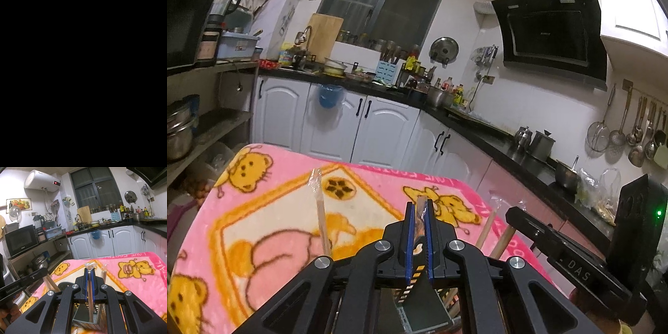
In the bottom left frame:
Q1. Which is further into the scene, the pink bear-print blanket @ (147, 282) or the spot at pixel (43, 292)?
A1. The spot at pixel (43, 292)

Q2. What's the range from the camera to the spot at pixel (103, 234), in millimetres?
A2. 1305 millimetres

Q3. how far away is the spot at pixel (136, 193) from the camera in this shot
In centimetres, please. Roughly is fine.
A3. 112 centimetres

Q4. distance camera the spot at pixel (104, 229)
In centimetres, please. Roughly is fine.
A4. 127 centimetres

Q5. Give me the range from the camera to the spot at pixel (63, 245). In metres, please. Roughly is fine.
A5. 1.65 metres

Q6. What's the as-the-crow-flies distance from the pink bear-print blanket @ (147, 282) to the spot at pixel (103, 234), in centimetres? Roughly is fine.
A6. 115 centimetres

